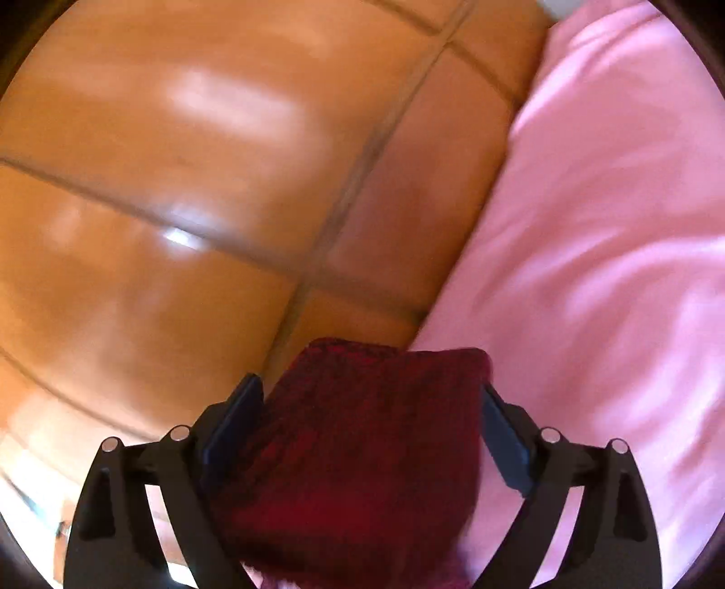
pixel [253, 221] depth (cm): 29.7
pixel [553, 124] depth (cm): 22.4
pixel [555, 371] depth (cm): 17.3
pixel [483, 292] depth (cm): 28.3
